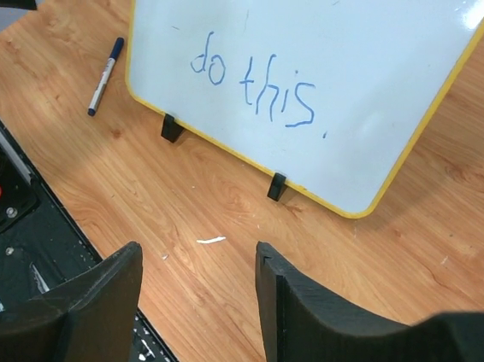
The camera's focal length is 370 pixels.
The Euclidean distance from the gripper fingertips to the whiteboard at pixel (305, 81) is 25.9 centimetres.
